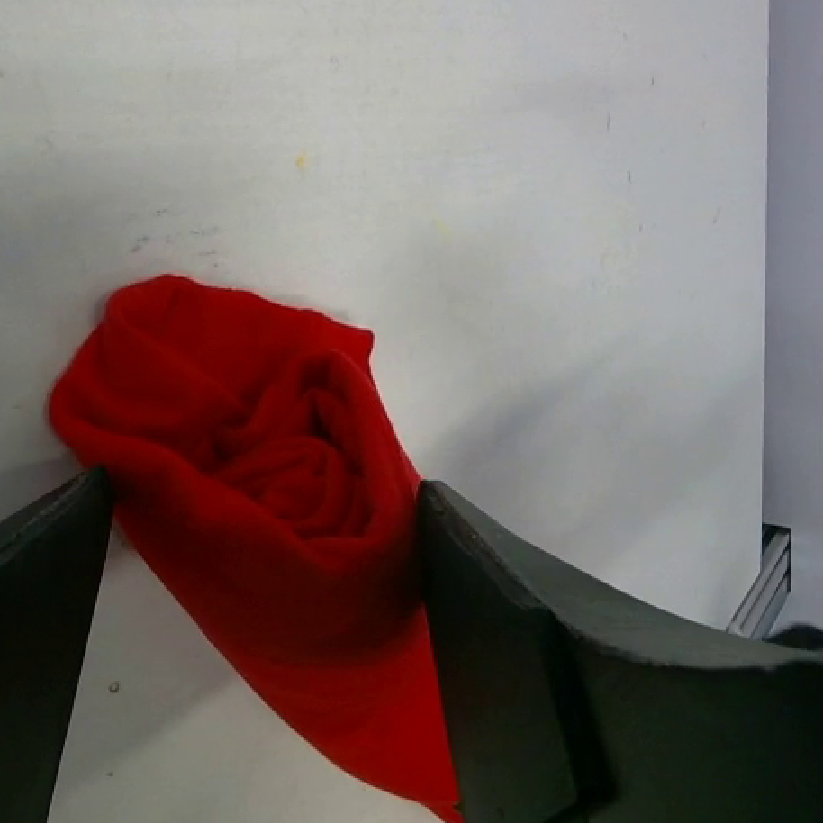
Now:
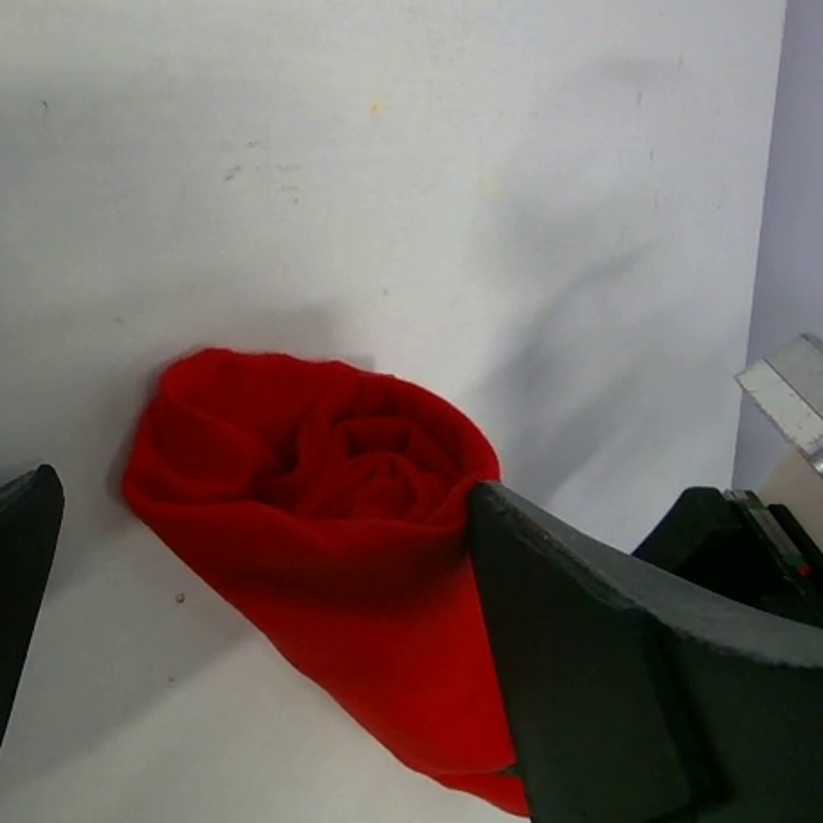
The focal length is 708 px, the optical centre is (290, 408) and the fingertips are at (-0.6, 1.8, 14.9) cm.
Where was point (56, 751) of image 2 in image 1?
out of view
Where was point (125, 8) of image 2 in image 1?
[1, 90]
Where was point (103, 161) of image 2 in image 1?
out of view
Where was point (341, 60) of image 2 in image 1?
[257, 117]
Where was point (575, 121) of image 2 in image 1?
[535, 151]
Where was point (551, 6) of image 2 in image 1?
[496, 38]
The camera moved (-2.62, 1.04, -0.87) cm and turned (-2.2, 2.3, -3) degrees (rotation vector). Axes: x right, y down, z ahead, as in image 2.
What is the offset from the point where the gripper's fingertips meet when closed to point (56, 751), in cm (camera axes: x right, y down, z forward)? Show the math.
In image 1: out of view, so can't triangulate
Depth ≈ 16.6 cm
Right of the camera ≈ -5.6 cm
Down from the camera ≈ 8.2 cm
From the fingertips = (right, down, depth) − fingertips = (-5.6, 8.2, 16.6) − (-0.6, 1.8, 14.9) = (-5.0, 6.4, 1.7) cm
Between the fingers? no
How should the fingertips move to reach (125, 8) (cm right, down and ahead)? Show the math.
In image 1: (1, 90)
Lens distortion: small
Without the rotation = (1, 90) rotated by (2.2, -2.3, 3) degrees = (-20, 35)
Shift in x = -20 − 125 = -145 px
Pixels from centre = -20 − 290 = -310 px
Depth = (focal length × move right − pixels from centre × move ahead) ÷ shift = (708 × (-2.62) − (-310) × (-0.87)) ÷ (-145) = (-1854.96 − 269.7) ÷ (-145) = -2124.66 ÷ (-145) = 14.7 cm
Right of the camera ≈ -3.5 cm
Down from the camera ≈ -8.5 cm
From the fingertips = (right, down, depth) − fingertips = (-3.5, -8.5, 14.7) − (-0.6, 1.8, 14.9) = (-2.9, -10.3, -0.2) cm
Between the fingers? no
